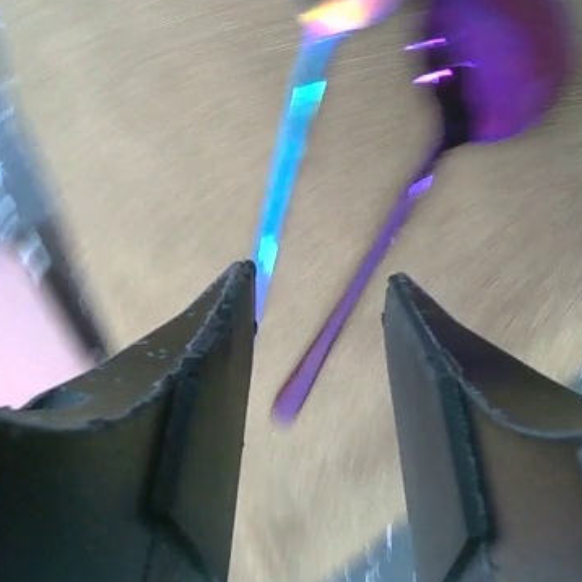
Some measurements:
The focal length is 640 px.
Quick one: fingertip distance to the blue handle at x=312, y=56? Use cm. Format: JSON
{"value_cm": 7.4}

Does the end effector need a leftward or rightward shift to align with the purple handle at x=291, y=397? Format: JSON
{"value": "left"}

